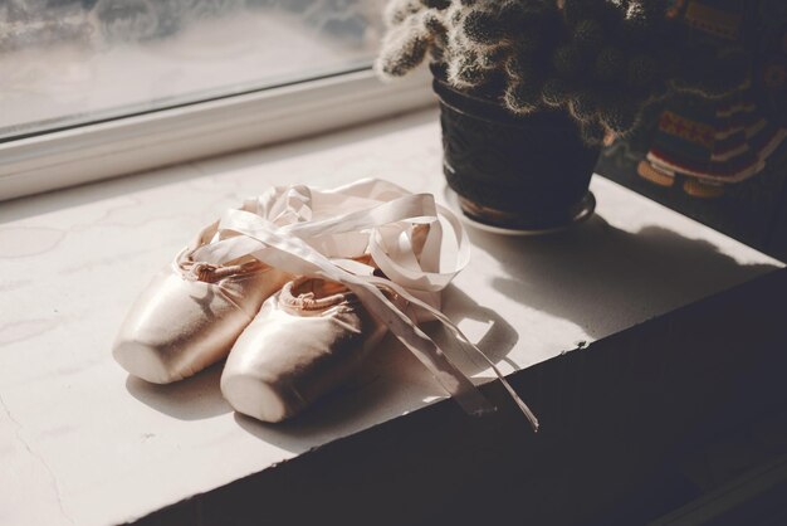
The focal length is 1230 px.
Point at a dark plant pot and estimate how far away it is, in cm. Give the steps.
Pixel: (514, 164)
Endpoints: (440, 120), (592, 210)
Apparent span = √((592 − 440)² + (210 − 120)²) = 177 px
Actual span ≈ 14.0 cm
Depth = focal length × actual span ÷ apparent span = 1230 × 14.0 ÷ 177 = 97.3 cm
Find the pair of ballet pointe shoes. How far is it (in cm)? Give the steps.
Pixel: (306, 297)
Endpoints: (121, 331), (468, 259)
Apparent span = √((468 − 121)² + (331 − 259)²) = 354 px
Actual span ≈ 24.5 cm
Depth = focal length × actual span ÷ apparent span = 1230 × 24.5 ÷ 354 = 85.1 cm
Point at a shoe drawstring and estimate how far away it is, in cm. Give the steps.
Pixel: (210, 272)
Endpoints: (185, 274), (242, 268)
Apparent span = √((242 − 185)² + (274 − 268)²) = 57 px
Actual span ≈ 4.0 cm
Depth = focal length × actual span ÷ apparent span = 1230 × 4.0 ÷ 57 = 86.3 cm
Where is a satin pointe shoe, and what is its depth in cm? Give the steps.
Pixel: (231, 281)
Endpoints: (121, 364), (375, 180)
Apparent span = √((375 − 121)² + (364 − 180)²) = 314 px
Actual span ≈ 21.6 cm
Depth = focal length × actual span ÷ apparent span = 1230 × 21.6 ÷ 314 = 84.6 cm
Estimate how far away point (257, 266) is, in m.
0.875
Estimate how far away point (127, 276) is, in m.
0.986
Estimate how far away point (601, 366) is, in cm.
93.9
